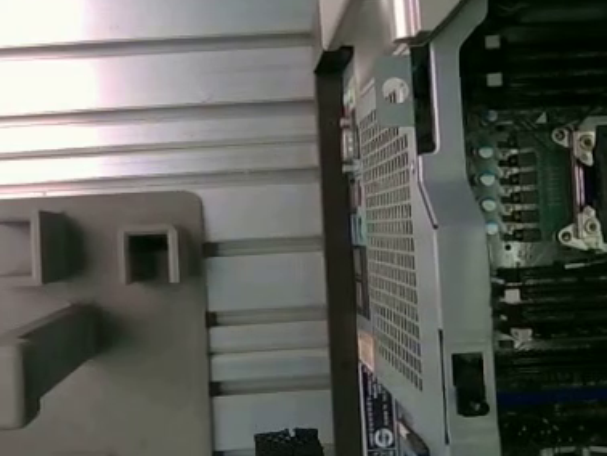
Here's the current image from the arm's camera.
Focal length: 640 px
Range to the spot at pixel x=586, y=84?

36.3 cm

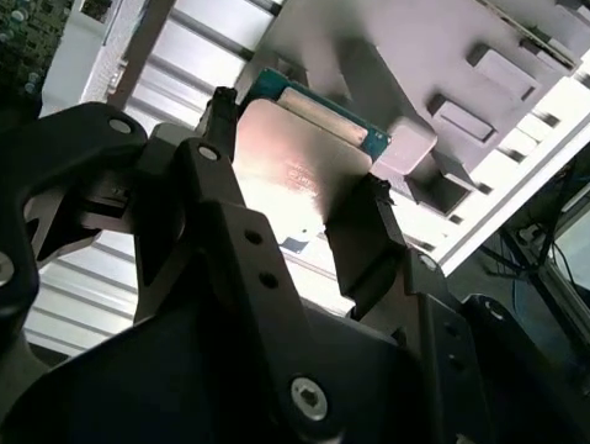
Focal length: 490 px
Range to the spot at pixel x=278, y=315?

7.4 cm

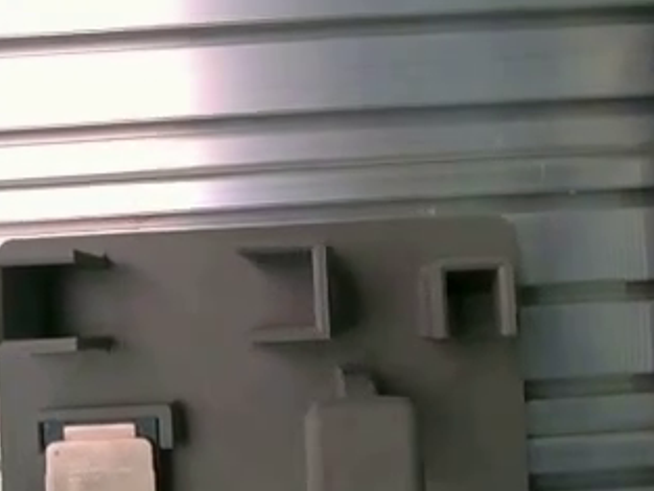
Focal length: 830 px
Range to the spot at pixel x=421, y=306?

33.9 cm

